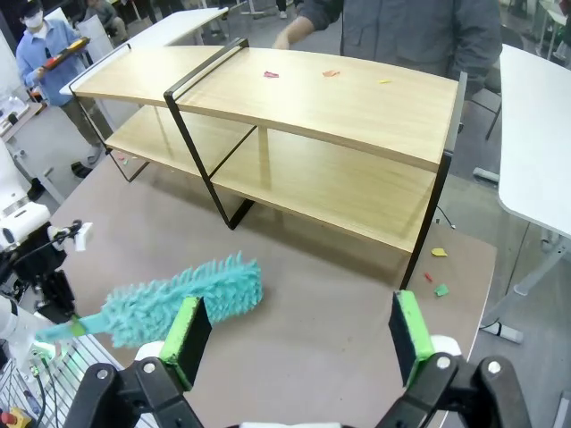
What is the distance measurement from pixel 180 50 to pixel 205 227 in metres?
0.414

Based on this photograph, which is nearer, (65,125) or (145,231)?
(145,231)

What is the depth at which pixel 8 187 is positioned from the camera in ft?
1.065

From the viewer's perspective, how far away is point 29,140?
3239 millimetres

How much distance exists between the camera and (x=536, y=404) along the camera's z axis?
901 millimetres

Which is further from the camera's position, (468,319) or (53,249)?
(468,319)

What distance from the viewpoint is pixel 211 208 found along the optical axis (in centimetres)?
78.1

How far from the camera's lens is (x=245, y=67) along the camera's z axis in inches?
19.93

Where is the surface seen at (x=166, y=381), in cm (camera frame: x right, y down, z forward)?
(-3.7, 5.3, 8.7)

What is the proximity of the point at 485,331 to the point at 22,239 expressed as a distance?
5.099ft

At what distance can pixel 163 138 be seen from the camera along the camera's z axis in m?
0.730

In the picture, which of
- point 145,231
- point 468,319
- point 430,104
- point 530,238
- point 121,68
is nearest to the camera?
point 430,104

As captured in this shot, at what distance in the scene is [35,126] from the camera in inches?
137.75

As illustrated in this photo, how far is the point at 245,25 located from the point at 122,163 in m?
3.468

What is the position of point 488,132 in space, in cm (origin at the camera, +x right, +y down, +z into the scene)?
(138.0, -56.1, 184.4)

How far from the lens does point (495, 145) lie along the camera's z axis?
1.795 metres

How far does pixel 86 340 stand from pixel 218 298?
562mm

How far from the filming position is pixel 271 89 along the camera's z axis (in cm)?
44.5

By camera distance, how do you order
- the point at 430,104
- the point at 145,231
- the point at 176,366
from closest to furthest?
1. the point at 176,366
2. the point at 430,104
3. the point at 145,231

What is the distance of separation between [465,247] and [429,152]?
0.377 m

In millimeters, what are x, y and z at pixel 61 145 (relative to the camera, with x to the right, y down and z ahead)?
(-2483, -775, 2903)

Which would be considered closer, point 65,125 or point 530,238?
point 530,238

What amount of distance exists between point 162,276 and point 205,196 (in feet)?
0.786
